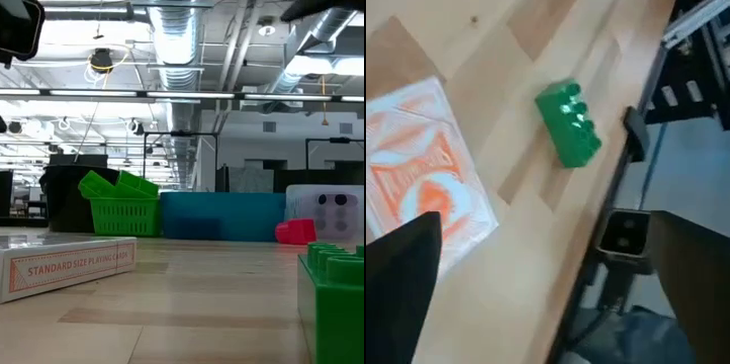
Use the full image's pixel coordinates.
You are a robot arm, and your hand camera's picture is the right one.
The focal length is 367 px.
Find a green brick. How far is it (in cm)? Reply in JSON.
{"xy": [566, 127], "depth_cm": 28.0}
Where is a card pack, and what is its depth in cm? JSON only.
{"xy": [408, 179], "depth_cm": 17.5}
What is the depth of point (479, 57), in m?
0.241
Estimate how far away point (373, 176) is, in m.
0.162
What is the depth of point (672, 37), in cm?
49.8
